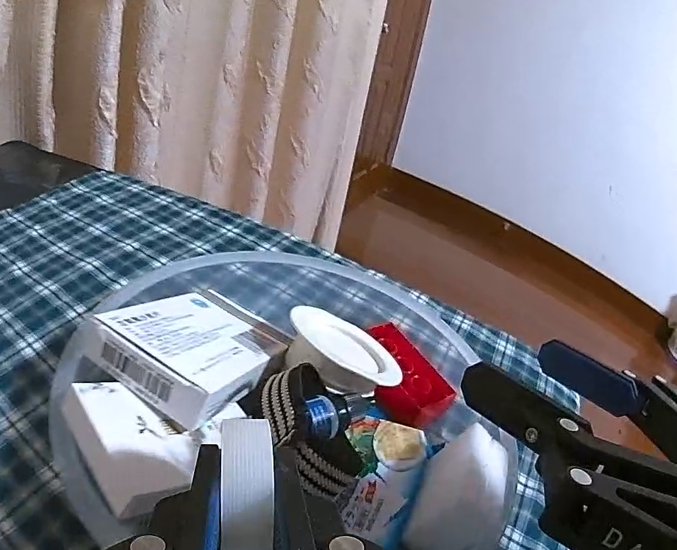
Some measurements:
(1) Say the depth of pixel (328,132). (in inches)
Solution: It's 47.6 inches away.
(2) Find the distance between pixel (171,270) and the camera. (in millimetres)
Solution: The depth is 249 millimetres.
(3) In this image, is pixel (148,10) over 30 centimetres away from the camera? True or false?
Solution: true
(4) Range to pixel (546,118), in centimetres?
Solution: Close to 208.4 centimetres.
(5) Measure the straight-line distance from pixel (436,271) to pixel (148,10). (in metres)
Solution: About 1.677 metres apart.
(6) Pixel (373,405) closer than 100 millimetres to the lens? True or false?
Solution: false
